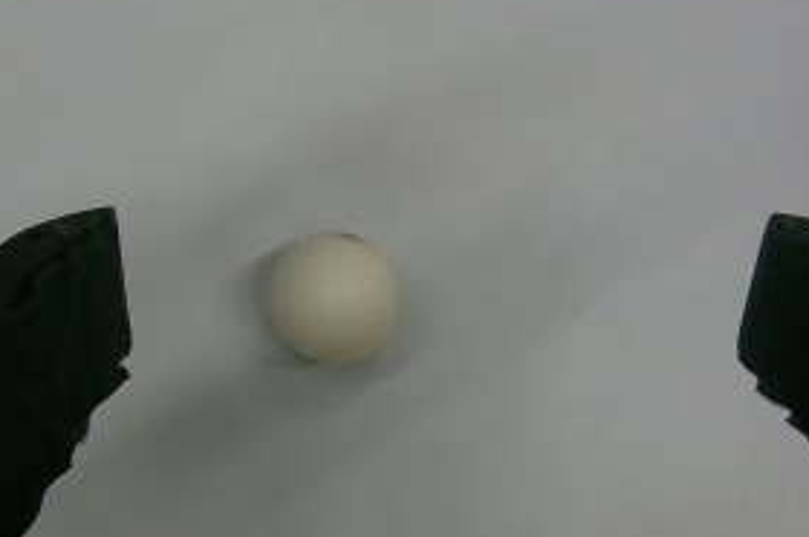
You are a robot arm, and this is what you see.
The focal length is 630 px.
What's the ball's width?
41 mm
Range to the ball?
180 mm
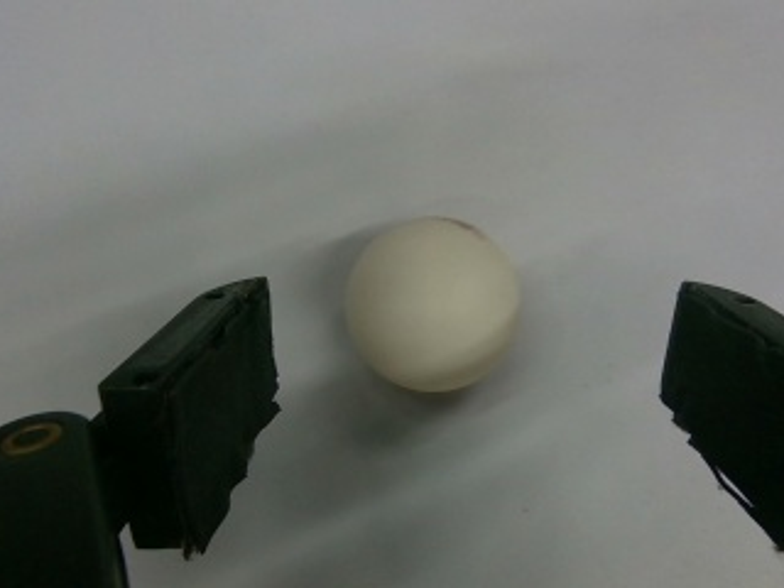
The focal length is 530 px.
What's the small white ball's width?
37 mm
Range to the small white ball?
106 mm
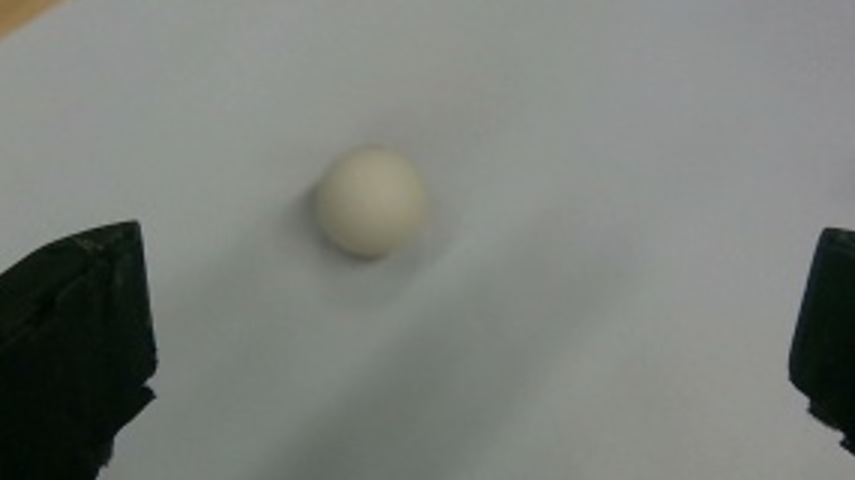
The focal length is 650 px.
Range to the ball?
224 mm
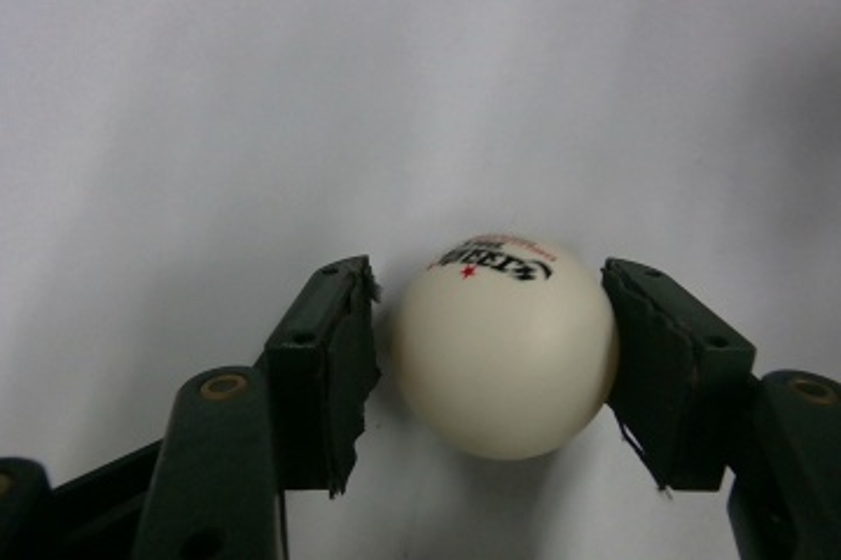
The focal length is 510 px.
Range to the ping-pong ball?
68 mm
